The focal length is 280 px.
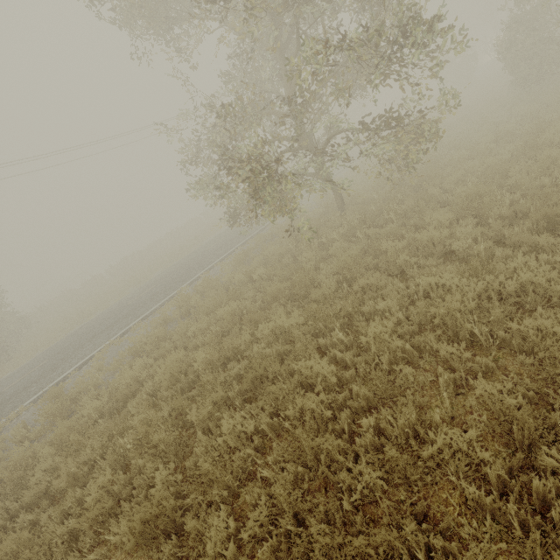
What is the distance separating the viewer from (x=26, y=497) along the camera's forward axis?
5254 mm

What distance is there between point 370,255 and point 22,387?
14.0m

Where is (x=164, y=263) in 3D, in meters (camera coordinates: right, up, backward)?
(-9.69, 1.35, -23.41)

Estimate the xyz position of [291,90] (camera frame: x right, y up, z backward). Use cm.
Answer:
(42, 673, -995)

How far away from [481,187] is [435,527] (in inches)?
286

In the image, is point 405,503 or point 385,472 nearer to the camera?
point 405,503

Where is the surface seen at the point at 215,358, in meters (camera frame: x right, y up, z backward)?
(-1.45, -1.76, -6.31)

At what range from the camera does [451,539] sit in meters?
2.53

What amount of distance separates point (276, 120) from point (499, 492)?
15699 millimetres

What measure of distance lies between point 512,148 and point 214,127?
10.5m

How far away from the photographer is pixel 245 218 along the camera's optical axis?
13.1 m

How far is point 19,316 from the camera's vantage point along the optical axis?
22.0m

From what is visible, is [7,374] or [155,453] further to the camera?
[7,374]

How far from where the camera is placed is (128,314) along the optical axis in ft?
43.8

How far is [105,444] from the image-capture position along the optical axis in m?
5.55

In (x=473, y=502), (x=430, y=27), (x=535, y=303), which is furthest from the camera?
(x=430, y=27)

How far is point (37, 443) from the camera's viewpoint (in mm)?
6633

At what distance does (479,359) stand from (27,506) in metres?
8.34

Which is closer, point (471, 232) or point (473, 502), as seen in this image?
point (473, 502)

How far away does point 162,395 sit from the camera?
613cm

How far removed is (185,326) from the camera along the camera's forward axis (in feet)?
27.8

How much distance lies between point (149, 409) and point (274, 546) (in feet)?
12.2

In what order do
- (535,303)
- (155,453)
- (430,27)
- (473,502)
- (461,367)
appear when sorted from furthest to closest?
1. (430,27)
2. (155,453)
3. (535,303)
4. (461,367)
5. (473,502)
